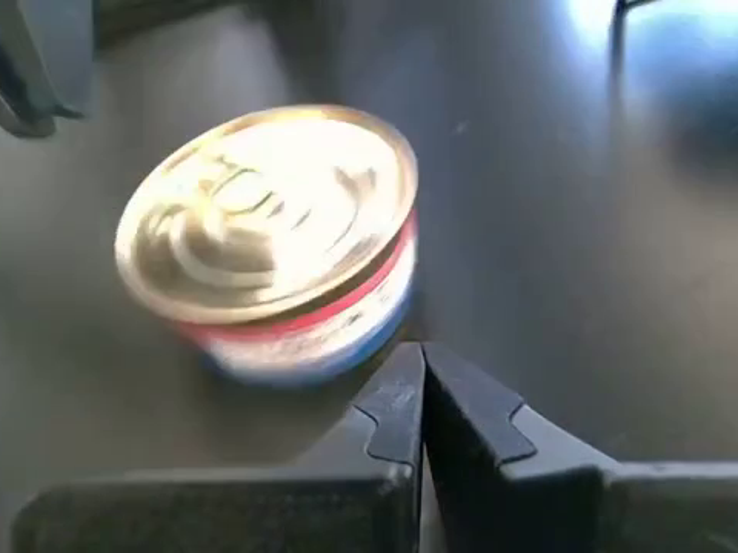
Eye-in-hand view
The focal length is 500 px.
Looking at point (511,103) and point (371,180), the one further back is point (511,103).
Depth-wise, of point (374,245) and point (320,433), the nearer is point (374,245).
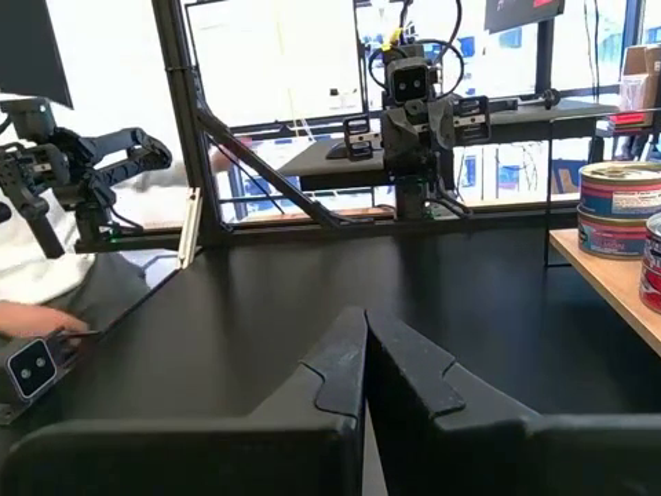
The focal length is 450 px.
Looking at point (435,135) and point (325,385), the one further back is point (435,135).
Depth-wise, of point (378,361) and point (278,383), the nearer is point (378,361).
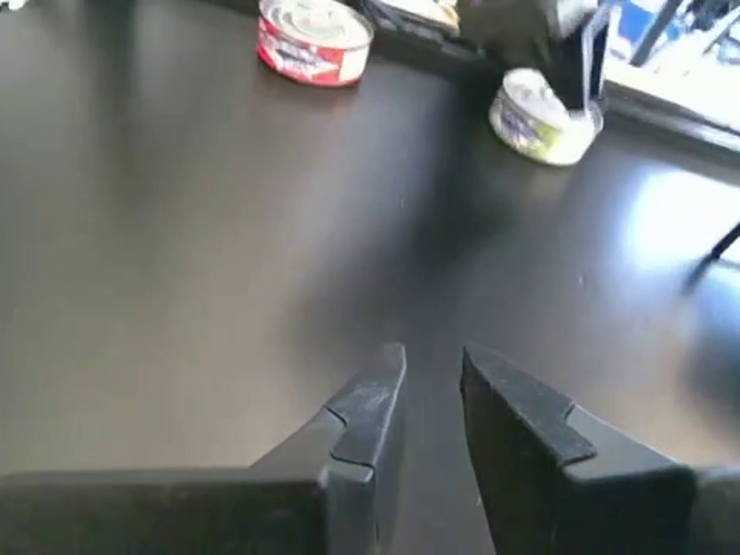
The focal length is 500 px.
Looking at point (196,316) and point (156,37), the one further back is point (156,37).
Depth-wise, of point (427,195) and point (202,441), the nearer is point (202,441).
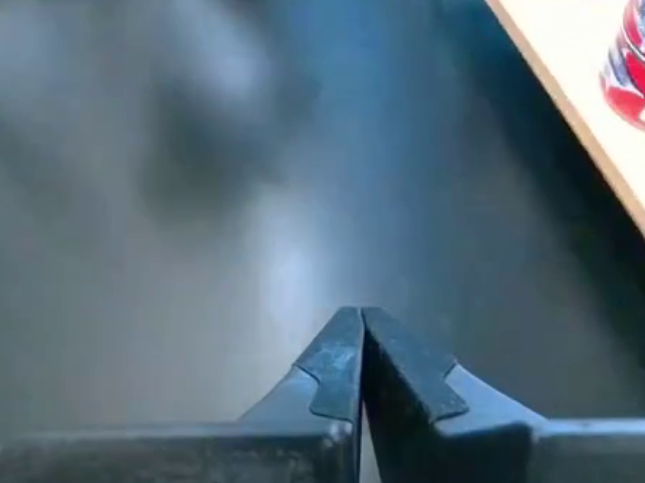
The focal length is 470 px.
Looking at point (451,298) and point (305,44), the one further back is point (305,44).
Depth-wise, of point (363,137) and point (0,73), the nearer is point (363,137).
